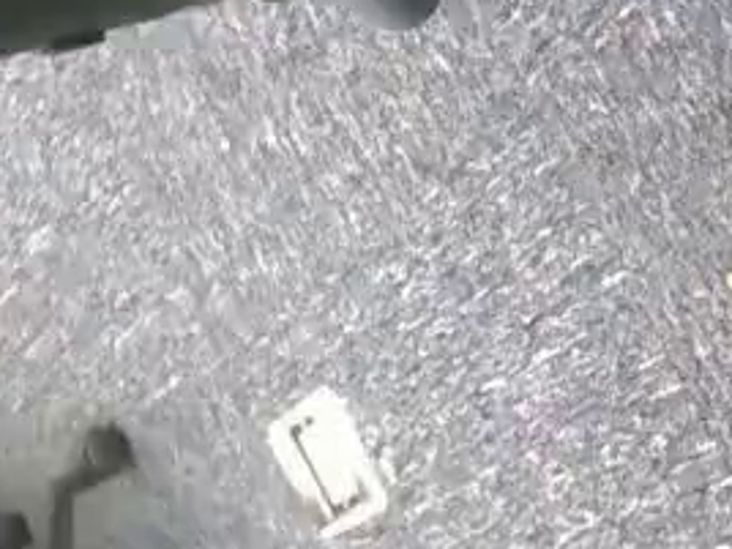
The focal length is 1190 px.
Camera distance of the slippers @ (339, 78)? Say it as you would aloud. Not in frame.
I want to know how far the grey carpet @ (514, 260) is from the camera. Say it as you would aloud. Fifty-two centimetres.
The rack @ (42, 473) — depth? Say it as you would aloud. Rack not found.
